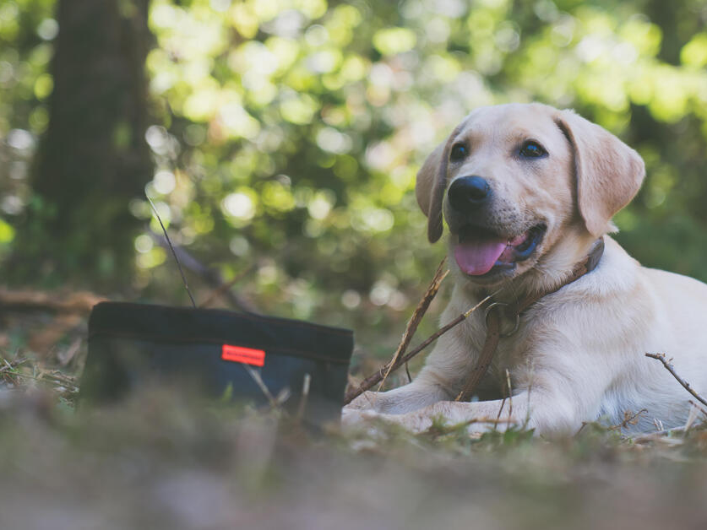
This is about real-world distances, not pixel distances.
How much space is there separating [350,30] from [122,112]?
11.3 ft

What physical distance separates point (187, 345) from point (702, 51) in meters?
10.1

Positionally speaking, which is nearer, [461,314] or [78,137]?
[461,314]

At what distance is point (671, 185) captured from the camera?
1158cm

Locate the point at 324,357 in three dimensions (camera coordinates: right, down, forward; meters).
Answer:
(-0.09, 0.28, 2.38)

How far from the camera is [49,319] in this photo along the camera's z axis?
5.51 metres

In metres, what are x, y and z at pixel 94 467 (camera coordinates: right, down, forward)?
(-0.45, 0.35, 1.39)

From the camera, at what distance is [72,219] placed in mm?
7499

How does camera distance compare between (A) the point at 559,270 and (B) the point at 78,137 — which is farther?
(B) the point at 78,137

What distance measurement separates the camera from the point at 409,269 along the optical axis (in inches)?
436

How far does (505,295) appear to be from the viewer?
362 centimetres

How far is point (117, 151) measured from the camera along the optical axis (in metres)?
7.73

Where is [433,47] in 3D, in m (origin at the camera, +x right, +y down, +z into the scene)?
(1.23, -3.34, 12.07)

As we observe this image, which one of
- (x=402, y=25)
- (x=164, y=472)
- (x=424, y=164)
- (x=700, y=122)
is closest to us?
(x=164, y=472)

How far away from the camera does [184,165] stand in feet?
27.5

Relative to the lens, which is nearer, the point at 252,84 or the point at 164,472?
the point at 164,472

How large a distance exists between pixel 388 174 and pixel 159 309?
8.56 meters

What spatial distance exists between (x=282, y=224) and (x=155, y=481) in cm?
786

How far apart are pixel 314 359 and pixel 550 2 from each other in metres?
11.8

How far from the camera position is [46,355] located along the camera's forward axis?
453cm

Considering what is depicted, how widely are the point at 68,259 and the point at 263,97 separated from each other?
116 inches

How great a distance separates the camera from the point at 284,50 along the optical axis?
354 inches

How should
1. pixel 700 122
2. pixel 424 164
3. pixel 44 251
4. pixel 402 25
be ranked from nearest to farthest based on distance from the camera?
pixel 424 164, pixel 44 251, pixel 402 25, pixel 700 122
